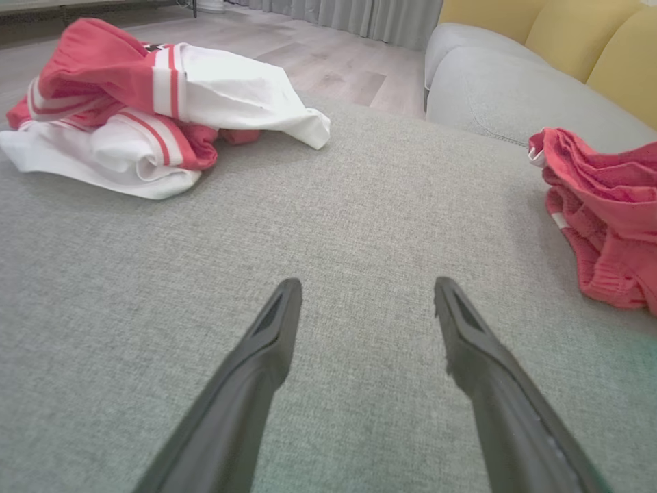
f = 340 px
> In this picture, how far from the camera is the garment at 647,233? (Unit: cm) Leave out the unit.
15.2
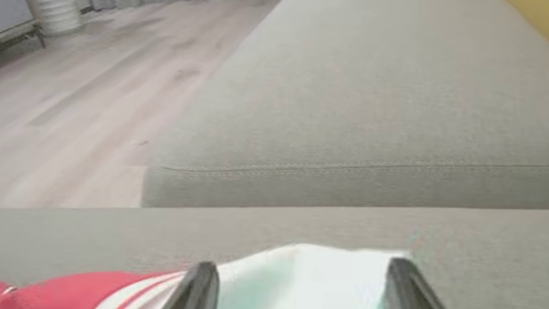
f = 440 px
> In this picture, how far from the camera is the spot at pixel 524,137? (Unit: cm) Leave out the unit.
42.5
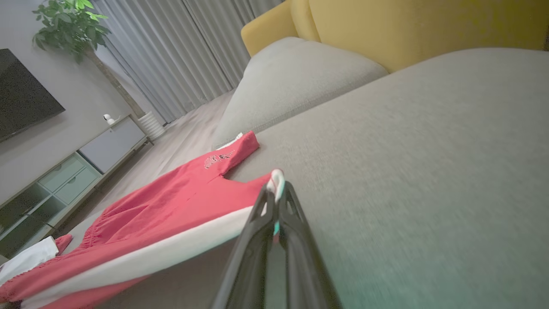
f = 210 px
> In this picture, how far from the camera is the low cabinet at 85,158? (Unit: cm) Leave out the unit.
198.6
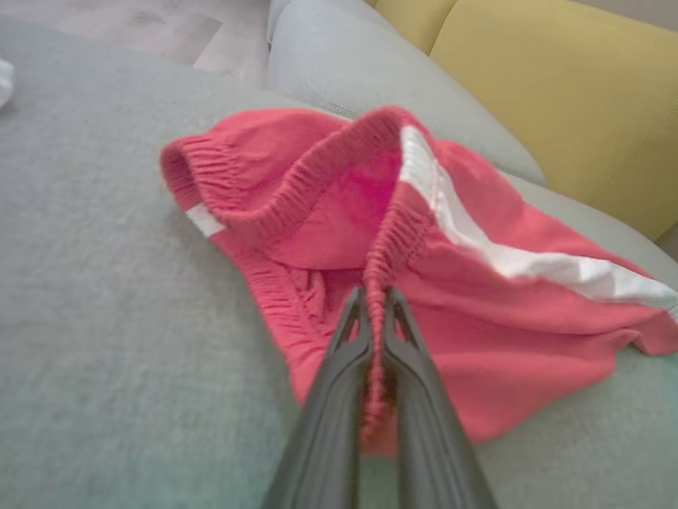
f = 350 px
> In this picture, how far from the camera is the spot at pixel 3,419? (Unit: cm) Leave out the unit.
9.8
